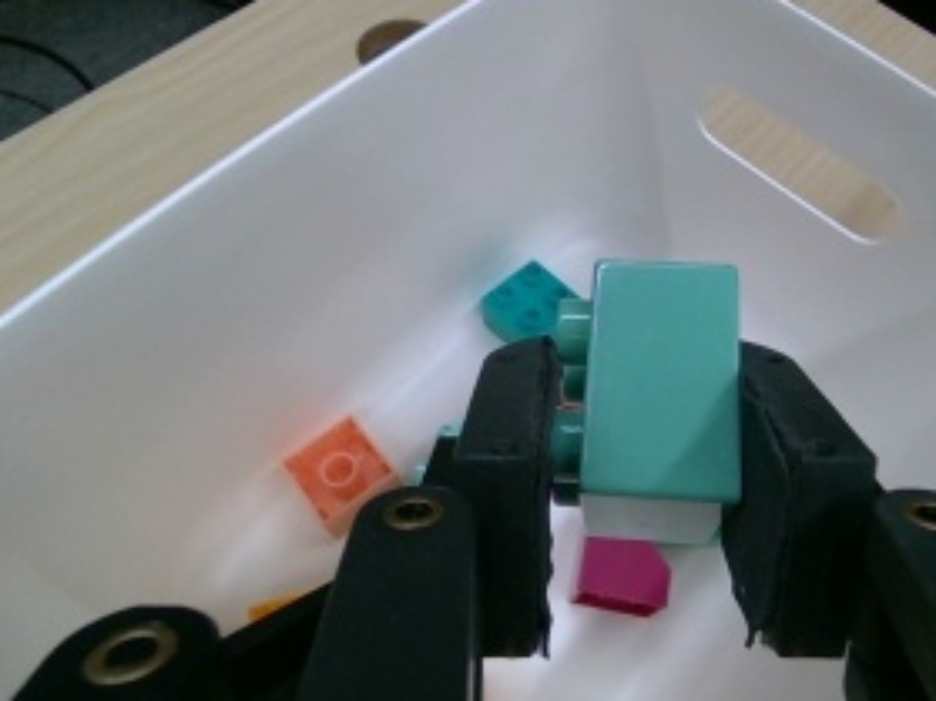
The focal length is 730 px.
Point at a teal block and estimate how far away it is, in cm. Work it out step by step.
Pixel: (521, 303)
Endpoints: (501, 334), (552, 272)
Size in pixels = sqrt((552 - 501)^2 + (334 - 272)^2) = 80 px
Physical size ≈ 3.5 cm
Distance = focal length * physical size / size in pixels = 730 * 3.5 / 80 = 31.9 cm
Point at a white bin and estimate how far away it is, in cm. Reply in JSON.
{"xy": [82, 491], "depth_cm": 19.0}
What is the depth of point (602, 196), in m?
0.318
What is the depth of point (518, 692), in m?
0.260
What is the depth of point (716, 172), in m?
0.281
